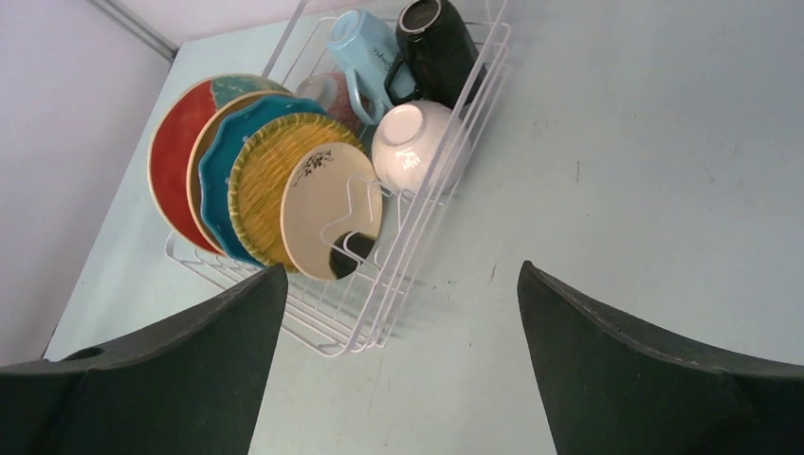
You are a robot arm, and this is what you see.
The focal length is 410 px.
**For alignment with the rack at (341, 313), what lateral step should the arm take?
1) 0.075 metres to the right 2) 0.075 metres to the left**
2)

**Left/right offset of the black mug at (433, 38) with respect to the end effector?
1) 0.031 metres to the left 2) 0.031 metres to the right**
2)

**Compute the distance along the gripper's forward axis from the finger tips to the light-blue cup at (361, 45).
1) 0.377 metres 2) 0.698 metres 3) 1.291 metres**
1)

**gripper to the plate at (325, 220): go left or go right?
1) left 2) right**
1)

**does the gripper need to shift left to line up with the light-blue cup at (361, 45)
1) Yes 2) No**
1)

**By how much, and which way, is the white bowl at (411, 128) off to the side of the gripper?**
0.009 metres to the right

**how far is the rack at (341, 313) in front of gripper along the direction its pointing
1) 0.150 metres 2) 0.034 metres 3) 0.071 metres 4) 0.016 metres**
1)

